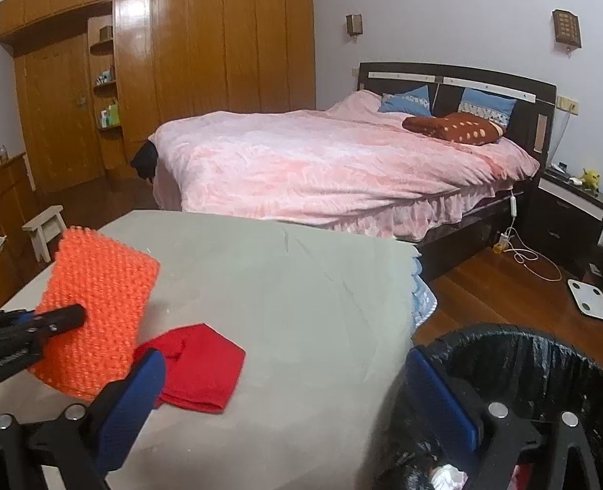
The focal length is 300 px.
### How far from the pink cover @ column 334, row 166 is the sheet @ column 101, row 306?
approx. 70.5 cm

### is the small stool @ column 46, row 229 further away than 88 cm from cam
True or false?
true

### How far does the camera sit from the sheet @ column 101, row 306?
approx. 19.5 cm

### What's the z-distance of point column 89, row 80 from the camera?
approx. 231.3 cm

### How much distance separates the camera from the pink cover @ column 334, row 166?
approx. 79.9 cm

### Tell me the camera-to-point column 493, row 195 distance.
approx. 121.0 cm

